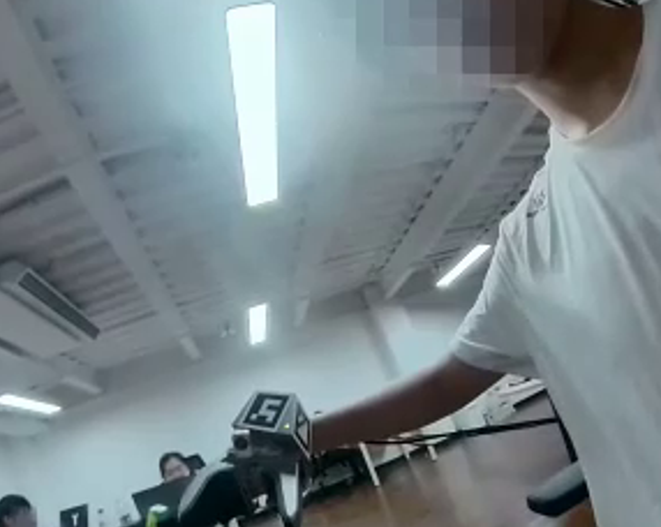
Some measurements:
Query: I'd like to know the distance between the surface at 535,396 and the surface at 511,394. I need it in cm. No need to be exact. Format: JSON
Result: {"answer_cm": 40}
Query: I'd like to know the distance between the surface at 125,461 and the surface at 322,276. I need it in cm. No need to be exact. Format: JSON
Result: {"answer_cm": 361}
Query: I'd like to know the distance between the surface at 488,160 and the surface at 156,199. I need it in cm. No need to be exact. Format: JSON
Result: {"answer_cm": 300}
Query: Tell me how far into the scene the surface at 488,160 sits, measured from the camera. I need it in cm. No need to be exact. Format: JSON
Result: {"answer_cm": 346}
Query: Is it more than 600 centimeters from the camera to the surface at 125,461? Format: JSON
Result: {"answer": false}
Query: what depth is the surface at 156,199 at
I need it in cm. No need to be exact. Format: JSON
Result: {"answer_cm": 249}
